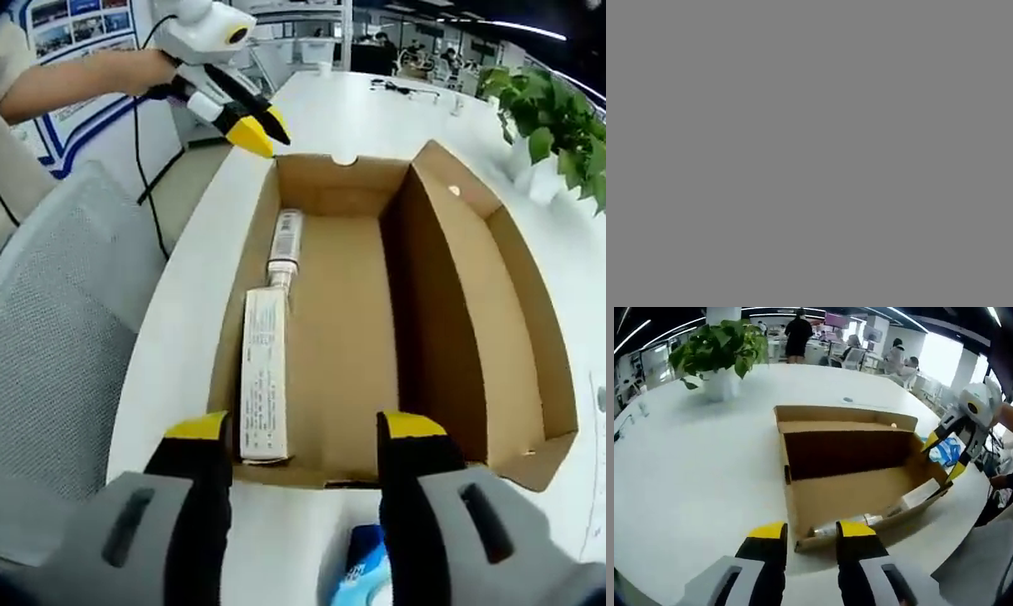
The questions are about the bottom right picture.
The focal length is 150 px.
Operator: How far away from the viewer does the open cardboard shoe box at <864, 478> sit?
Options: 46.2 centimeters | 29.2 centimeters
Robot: 29.2 centimeters
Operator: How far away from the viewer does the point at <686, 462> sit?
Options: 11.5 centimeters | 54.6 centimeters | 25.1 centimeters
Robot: 25.1 centimeters
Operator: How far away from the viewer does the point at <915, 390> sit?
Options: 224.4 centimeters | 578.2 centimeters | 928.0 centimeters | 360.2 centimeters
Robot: 360.2 centimeters
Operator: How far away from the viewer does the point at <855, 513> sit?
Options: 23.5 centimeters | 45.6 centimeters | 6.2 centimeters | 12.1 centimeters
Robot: 23.5 centimeters
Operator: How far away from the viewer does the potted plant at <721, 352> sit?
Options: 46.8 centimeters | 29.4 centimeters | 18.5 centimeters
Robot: 29.4 centimeters
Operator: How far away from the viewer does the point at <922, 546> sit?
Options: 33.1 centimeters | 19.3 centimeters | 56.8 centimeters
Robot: 19.3 centimeters
